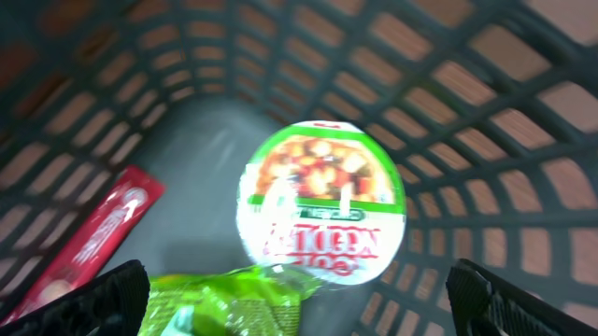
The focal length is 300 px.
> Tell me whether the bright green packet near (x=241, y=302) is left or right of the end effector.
left
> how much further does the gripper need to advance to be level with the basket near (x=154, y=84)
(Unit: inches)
5.8 inches
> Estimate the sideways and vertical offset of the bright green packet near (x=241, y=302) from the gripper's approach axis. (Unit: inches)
left by 1.6 inches, down by 4.3 inches
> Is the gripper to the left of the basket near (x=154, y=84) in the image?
no
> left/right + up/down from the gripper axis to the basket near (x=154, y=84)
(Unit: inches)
left by 4.0 inches, up by 1.3 inches
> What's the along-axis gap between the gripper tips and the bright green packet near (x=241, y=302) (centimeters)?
8.1 centimeters
